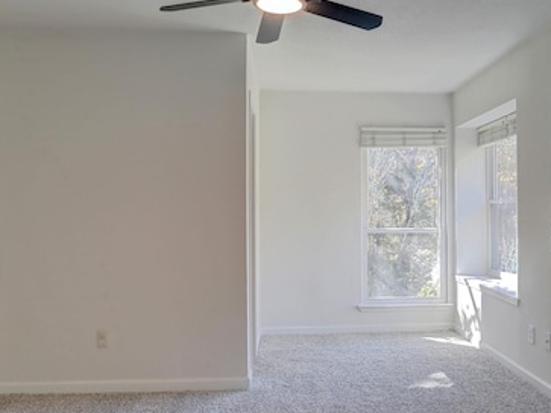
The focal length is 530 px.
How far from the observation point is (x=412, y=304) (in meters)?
5.19

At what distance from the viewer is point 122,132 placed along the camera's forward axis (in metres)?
3.73

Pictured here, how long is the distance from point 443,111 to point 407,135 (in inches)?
18.1

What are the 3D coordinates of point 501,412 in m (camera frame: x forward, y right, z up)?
(3.00, 1.36, -1.23)

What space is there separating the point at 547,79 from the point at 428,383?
2.20 m

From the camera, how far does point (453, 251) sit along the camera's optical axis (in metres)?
5.11

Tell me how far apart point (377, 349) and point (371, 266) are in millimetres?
1012

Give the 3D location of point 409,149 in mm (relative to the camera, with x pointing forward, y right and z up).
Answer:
(5264, 1373, 582)

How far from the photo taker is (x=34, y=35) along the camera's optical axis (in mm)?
3765

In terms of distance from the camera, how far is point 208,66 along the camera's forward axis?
3691 mm

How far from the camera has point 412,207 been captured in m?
5.28

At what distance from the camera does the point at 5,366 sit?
12.3 ft

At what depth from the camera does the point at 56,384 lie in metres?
3.72

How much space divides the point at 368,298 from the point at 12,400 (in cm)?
309

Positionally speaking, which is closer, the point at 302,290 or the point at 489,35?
the point at 489,35

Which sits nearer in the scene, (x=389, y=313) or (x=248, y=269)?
(x=248, y=269)

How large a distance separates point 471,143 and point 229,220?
8.98ft

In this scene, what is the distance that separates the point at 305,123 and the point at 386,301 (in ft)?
6.42

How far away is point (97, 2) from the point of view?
10.5ft

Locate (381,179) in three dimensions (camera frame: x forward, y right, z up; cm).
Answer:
(528, 109, 27)
